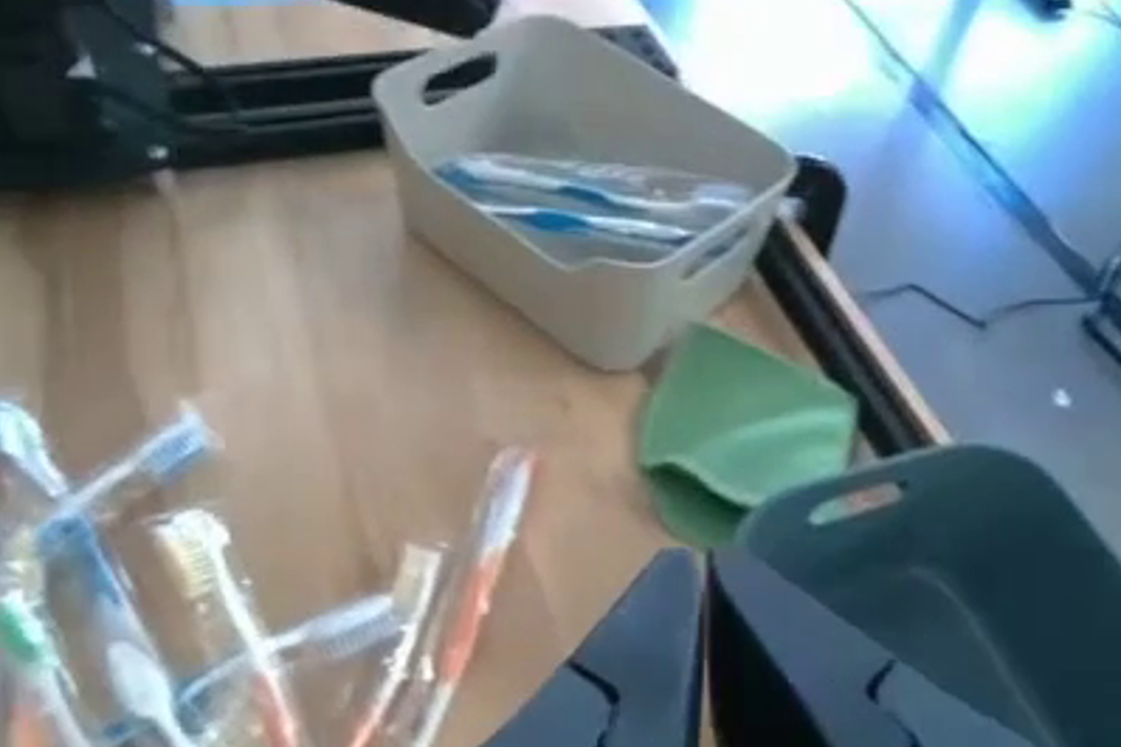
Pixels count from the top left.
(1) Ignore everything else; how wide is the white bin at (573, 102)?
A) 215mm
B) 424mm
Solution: A)
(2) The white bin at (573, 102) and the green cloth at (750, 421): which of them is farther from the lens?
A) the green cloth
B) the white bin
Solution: B)
